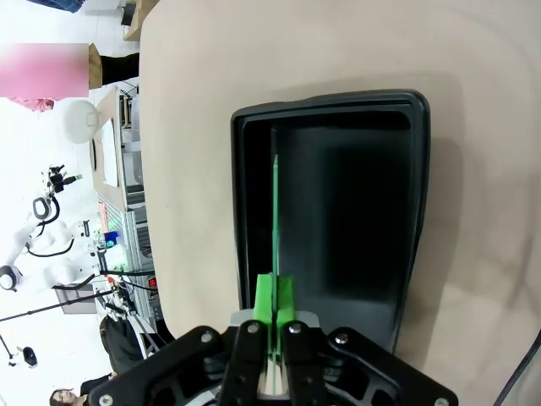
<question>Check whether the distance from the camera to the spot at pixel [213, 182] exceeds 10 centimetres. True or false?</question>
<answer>True.</answer>
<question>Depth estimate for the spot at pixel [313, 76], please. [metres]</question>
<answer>About 0.185 metres.</answer>
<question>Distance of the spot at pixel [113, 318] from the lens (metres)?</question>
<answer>It's about 1.528 metres away.</answer>
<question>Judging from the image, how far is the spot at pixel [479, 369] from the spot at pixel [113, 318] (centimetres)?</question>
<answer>Somewhere around 182.5 centimetres.</answer>
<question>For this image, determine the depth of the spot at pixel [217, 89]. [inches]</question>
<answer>It's roughly 10.8 inches from the lens.</answer>
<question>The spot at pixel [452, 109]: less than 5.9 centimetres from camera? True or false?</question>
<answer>False.</answer>
